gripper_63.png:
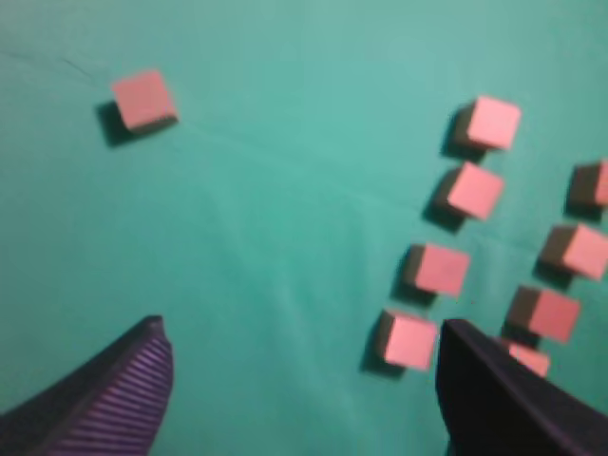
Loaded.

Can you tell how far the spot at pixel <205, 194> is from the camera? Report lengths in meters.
Roughly 0.322 m.
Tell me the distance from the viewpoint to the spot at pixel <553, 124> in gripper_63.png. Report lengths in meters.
Roughly 0.350 m.
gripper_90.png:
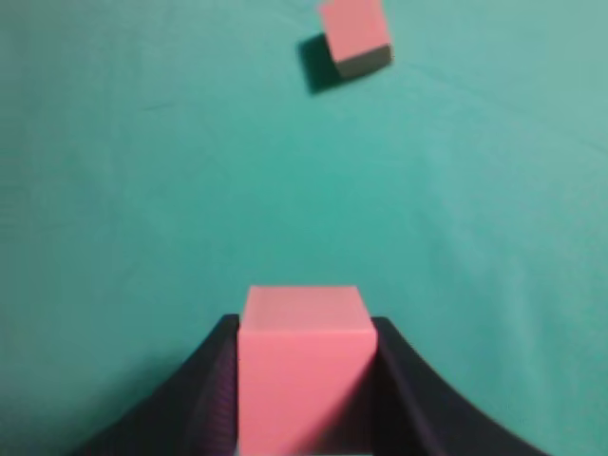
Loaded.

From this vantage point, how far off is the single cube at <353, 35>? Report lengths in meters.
About 0.235 m from the camera.
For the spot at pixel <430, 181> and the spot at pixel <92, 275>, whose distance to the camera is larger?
That's the spot at pixel <92, 275>.
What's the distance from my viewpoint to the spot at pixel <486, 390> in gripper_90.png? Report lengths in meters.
It's about 0.245 m away.
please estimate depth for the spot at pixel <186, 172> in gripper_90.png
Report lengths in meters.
0.281 m from the camera.
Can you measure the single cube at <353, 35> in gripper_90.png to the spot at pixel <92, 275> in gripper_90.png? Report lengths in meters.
Around 0.210 m.
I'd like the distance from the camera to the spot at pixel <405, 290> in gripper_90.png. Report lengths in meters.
Estimated at 0.255 m.
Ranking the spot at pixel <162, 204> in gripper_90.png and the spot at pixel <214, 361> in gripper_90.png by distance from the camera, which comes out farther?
The spot at pixel <162, 204> in gripper_90.png is farther.
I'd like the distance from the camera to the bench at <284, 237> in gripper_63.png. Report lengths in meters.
The depth is 0.328 m.
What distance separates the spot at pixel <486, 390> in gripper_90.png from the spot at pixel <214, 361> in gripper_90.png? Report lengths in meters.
About 0.201 m.
